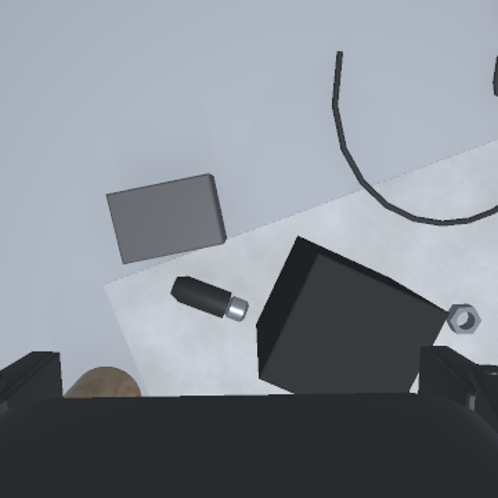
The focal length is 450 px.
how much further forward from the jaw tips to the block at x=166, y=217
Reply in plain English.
The axial distance from the jaws to the block at x=166, y=217 is 15.8cm.
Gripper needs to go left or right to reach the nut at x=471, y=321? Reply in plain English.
The lateral correction needed for the nut at x=471, y=321 is to the right.
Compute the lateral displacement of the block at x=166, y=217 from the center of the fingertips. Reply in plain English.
Relative to the jaws, the side-to-side position of the block at x=166, y=217 is 4.8cm to the left.
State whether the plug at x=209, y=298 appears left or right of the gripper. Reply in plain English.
With respect to the fingers, the plug at x=209, y=298 is located on the left.
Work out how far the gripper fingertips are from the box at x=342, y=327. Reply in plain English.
Measured at the fingertips, my distance to the box at x=342, y=327 is 11.0cm.
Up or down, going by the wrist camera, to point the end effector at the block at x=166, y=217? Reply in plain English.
To point straight at the block at x=166, y=217, the robot's hand shifts in its camera picture up.
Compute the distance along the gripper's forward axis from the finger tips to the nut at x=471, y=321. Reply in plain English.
Looking down the gripper's axis, the fingertips are behind the nut at x=471, y=321 by 18.9cm.
